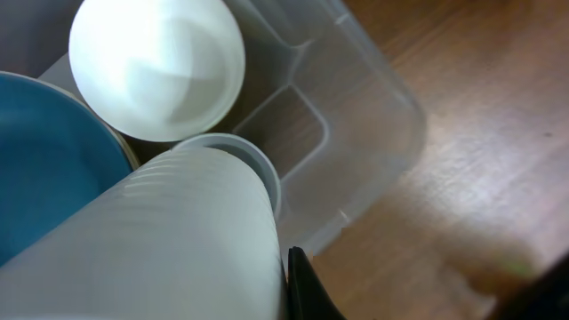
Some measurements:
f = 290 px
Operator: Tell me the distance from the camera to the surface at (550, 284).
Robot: 342mm
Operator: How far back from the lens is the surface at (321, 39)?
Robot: 286mm
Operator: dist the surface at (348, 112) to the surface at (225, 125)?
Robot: 125mm
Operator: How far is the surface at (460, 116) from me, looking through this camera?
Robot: 311mm
